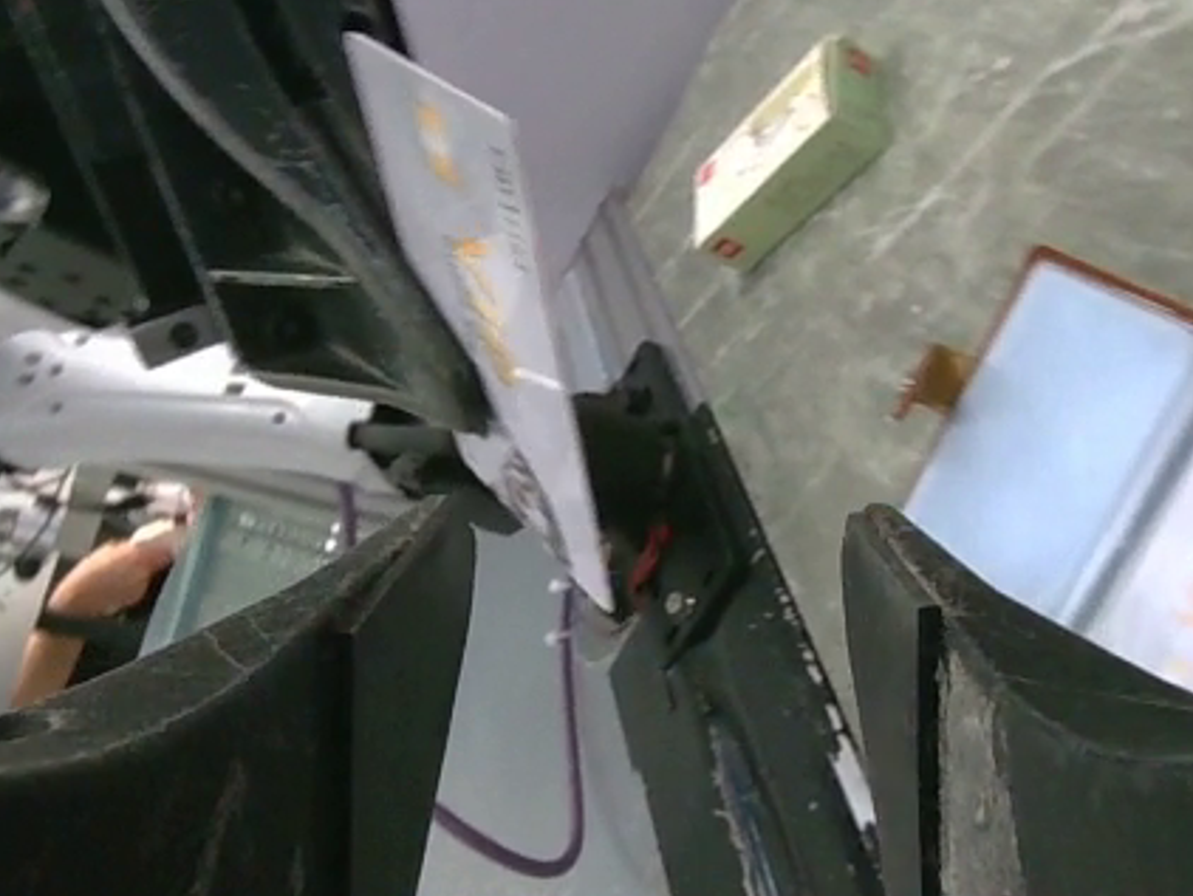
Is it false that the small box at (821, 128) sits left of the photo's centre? yes
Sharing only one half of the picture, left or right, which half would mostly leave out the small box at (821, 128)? left
